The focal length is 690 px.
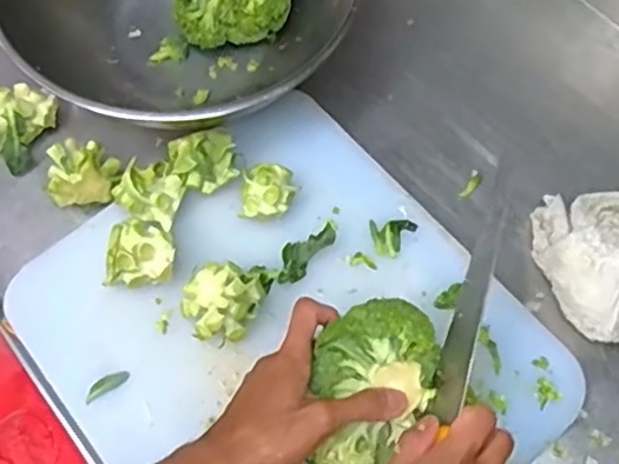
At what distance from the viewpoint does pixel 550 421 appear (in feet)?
1.882

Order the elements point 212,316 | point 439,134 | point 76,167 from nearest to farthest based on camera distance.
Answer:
point 212,316 < point 76,167 < point 439,134

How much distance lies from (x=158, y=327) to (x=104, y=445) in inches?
3.91

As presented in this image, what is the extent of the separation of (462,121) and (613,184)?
0.510 feet

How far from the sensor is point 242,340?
58.9cm

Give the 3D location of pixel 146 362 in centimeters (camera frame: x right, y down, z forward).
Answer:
(-13.6, 10.7, 57.9)

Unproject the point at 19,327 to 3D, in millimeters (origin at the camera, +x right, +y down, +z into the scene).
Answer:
(-249, 81, 589)

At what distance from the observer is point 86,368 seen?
0.576 m

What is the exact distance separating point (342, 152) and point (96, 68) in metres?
0.277

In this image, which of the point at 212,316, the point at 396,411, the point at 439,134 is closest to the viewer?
the point at 396,411

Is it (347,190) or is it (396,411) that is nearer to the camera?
(396,411)

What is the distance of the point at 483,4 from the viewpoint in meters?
0.751

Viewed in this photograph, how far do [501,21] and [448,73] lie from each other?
8.9 cm

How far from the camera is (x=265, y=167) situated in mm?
603

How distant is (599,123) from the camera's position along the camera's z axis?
709 millimetres

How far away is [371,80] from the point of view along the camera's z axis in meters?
0.718

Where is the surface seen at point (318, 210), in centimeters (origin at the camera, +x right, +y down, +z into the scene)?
(0.8, -2.1, 63.1)

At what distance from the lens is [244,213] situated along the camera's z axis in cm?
59.7

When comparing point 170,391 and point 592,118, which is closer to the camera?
point 170,391

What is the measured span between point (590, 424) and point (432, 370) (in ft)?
0.590

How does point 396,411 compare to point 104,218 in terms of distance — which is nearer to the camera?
point 396,411

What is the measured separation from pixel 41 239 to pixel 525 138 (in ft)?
1.586

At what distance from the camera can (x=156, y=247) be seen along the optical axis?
0.569 m
